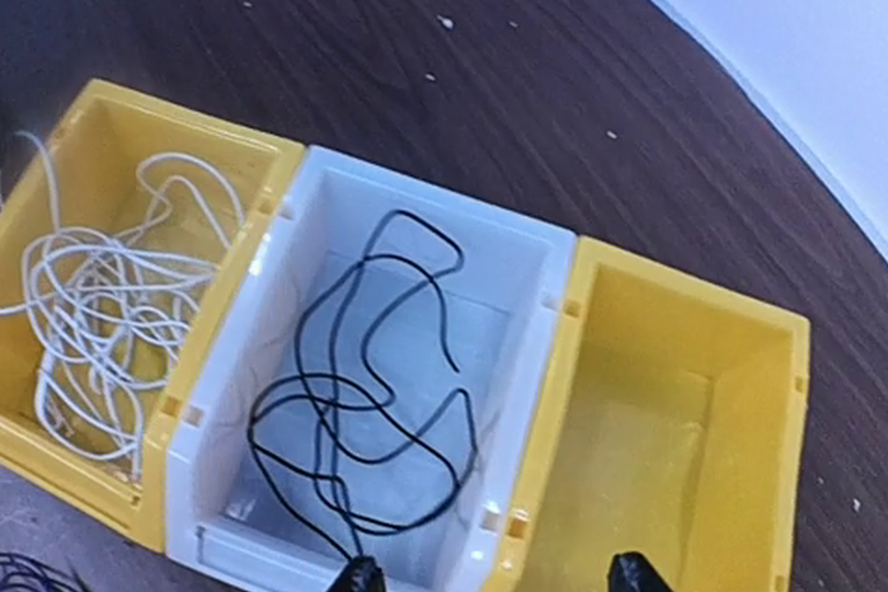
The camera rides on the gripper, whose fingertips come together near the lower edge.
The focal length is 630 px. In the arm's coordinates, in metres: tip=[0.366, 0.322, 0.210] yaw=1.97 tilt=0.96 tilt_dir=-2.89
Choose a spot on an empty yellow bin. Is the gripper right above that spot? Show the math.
Empty yellow bin: pixel (702, 363)
Spot straight below the gripper: (419, 584)
Gap right in the image ≈ 0.147 m
Gap up in the image ≈ 0.106 m
Image right, in the arm's axes = (cos(yaw), sin(yaw)) = (cos(1.97), sin(1.97)) = (-0.389, 0.921)
Image up, in the arm's axes = (-sin(yaw), cos(yaw)) = (-0.921, -0.389)
Move = gap right × image right + gap up × image up = 0.147 × (-0.389, 0.921) + 0.106 × (-0.921, -0.389) = (-0.155, 0.094) m
Target = tip + move = (0.366, 0.322) + (-0.155, 0.094) = (0.211, 0.416) m
Distance to move = √((-0.155)² + 0.094²) = 0.181 m
Lined up (within 0.02 m)? 0.181 ≥ 0.02, so no
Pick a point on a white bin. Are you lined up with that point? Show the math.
White bin: pixel (516, 274)
Spot straight below the gripper: (419, 584)
Gap right in the image ≈ 0.039 m
Gap up in the image ≈ 0.134 m
Image right, in the arm's axes = (cos(yaw), sin(yaw)) = (cos(1.97), sin(1.97)) = (-0.389, 0.921)
Image up, in the arm's axes = (-sin(yaw), cos(yaw)) = (-0.921, -0.389)
Move = gap right × image right + gap up × image up = 0.039 × (-0.389, 0.921) + 0.134 × (-0.921, -0.389) = (-0.139, -0.016) m
Target = tip + move = (0.366, 0.322) + (-0.139, -0.016) = (0.227, 0.306) m
Distance to move = √((-0.139)² + (-0.016)²) = 0.140 m
Lined up (within 0.02 m)? 0.140 ≥ 0.02, so no
